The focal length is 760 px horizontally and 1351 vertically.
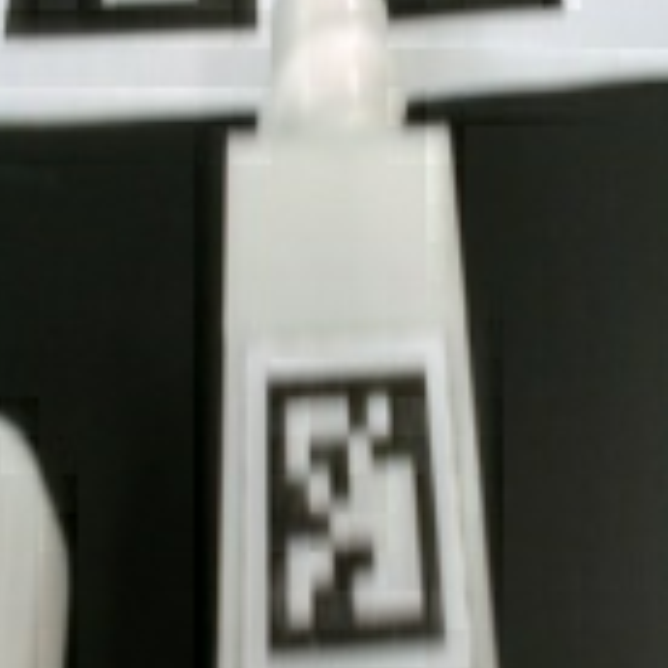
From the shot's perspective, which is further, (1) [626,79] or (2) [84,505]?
(1) [626,79]

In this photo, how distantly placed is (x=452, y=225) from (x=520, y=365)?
0.036m

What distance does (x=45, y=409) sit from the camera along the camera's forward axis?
0.409 feet

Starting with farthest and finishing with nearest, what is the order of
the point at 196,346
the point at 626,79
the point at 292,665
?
1. the point at 626,79
2. the point at 196,346
3. the point at 292,665

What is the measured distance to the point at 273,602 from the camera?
0.270ft

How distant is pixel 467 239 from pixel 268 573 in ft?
0.218

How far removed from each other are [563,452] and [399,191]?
4.3cm

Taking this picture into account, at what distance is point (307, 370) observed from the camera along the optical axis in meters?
0.091

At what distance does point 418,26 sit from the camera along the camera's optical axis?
0.504ft

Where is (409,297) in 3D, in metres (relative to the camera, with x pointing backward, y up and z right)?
(-0.094, 0.003, 0.009)

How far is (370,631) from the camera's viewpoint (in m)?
0.081

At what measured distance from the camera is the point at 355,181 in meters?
0.100

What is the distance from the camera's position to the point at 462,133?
0.474 feet

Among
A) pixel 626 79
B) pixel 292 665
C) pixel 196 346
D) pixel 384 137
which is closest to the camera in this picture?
pixel 292 665

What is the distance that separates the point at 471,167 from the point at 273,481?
0.069 m

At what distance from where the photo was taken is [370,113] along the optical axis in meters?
0.110

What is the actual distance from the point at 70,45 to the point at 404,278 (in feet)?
0.281

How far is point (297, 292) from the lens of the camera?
9.5 centimetres

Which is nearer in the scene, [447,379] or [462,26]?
[447,379]

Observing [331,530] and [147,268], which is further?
[147,268]

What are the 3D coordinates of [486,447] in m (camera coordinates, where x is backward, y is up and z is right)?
(-0.123, -0.010, 0.025)

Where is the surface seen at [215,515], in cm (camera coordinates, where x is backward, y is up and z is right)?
(-11.9, -1.6, -1.8)

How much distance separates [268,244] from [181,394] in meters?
0.035
